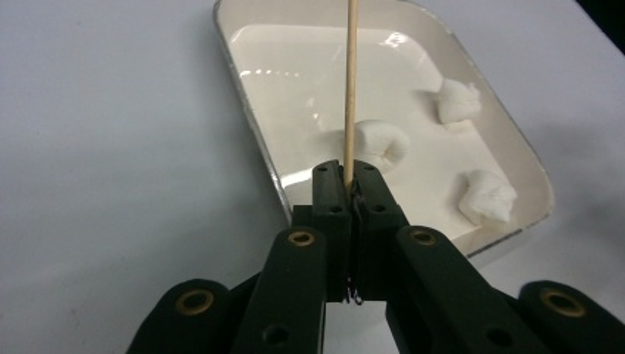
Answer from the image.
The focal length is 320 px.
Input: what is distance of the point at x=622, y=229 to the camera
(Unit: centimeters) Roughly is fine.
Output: 21 centimeters.
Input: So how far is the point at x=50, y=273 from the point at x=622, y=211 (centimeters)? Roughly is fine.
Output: 31 centimeters.
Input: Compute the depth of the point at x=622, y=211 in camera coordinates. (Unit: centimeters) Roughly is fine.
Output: 21 centimeters.
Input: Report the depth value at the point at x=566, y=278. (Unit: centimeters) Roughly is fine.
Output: 17 centimeters.
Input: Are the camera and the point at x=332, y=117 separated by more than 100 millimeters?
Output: Yes.
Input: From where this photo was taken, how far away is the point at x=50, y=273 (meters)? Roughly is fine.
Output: 0.09 meters.
